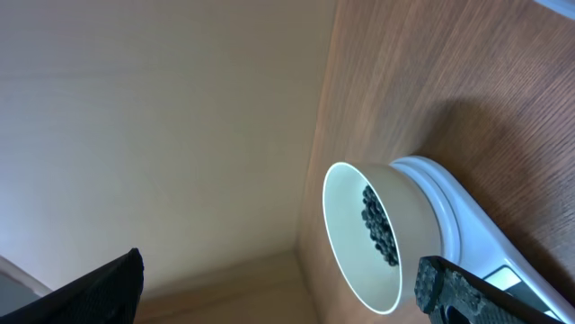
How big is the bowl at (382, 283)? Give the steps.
True span ≈ 13.3 cm
Edge pixels: (357, 163), (409, 298)
Apparent span = √((409 − 357)² + (298 − 163)²) = 145 px
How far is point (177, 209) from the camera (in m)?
0.73
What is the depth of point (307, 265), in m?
0.98
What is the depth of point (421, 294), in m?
0.10
